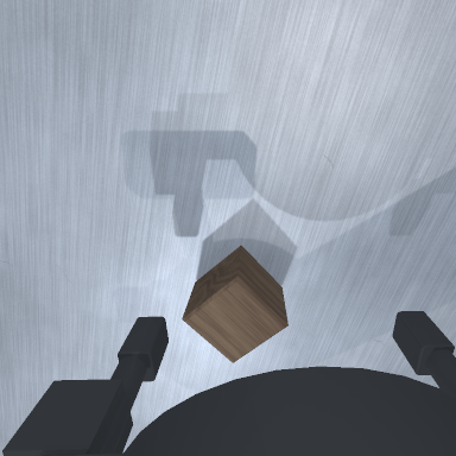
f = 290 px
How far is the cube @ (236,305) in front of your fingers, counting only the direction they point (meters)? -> 0.007 meters
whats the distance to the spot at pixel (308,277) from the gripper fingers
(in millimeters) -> 42 millimeters
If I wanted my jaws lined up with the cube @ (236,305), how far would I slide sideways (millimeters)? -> left: 17 millimeters
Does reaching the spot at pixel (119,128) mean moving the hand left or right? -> left
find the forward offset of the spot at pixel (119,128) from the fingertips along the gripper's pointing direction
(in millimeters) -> 39 millimeters
